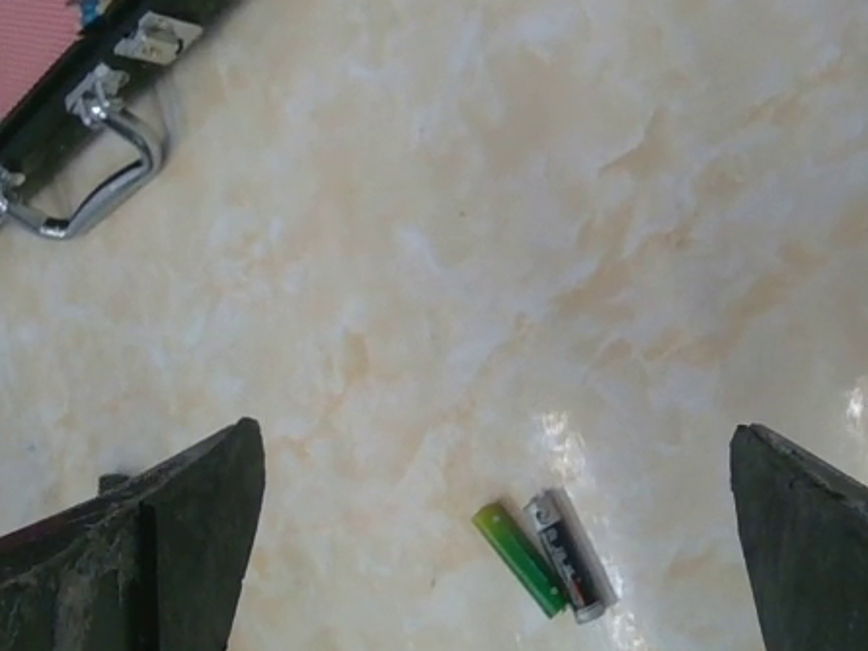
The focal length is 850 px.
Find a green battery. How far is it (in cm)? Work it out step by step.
Pixel: (496, 527)
Edge pixels: (483, 507), (560, 610)
Size in pixels = sqrt((560 - 483)^2 + (610 - 507)^2) = 129 px
Physical size ≈ 4.3 cm
Distance from the camera = focal length * physical size / size in pixels = 850 * 4.3 / 129 = 28.3 cm
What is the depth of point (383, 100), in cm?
31.1
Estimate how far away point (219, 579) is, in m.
0.124
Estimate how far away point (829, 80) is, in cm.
22.7
